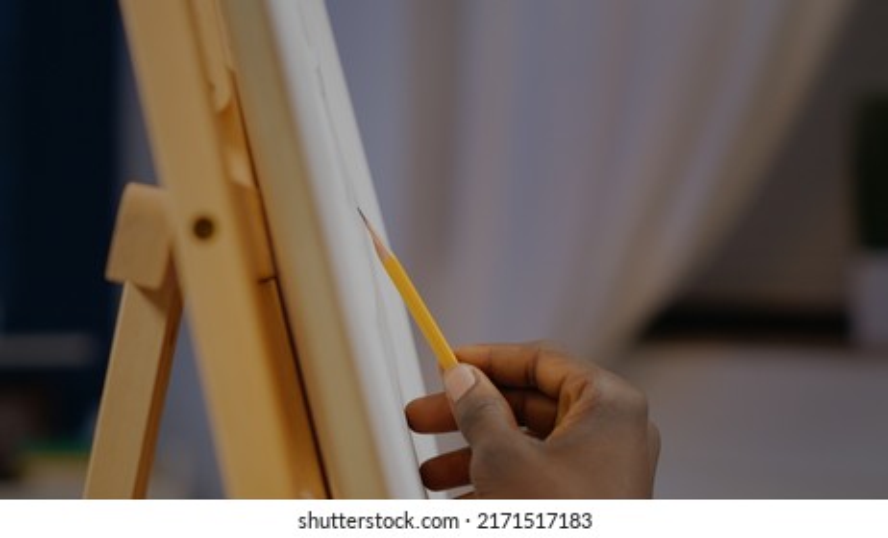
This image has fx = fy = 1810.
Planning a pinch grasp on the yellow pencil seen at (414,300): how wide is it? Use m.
0.008 metres
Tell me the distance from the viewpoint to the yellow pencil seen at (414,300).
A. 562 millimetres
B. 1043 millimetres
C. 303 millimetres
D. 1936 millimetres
B.
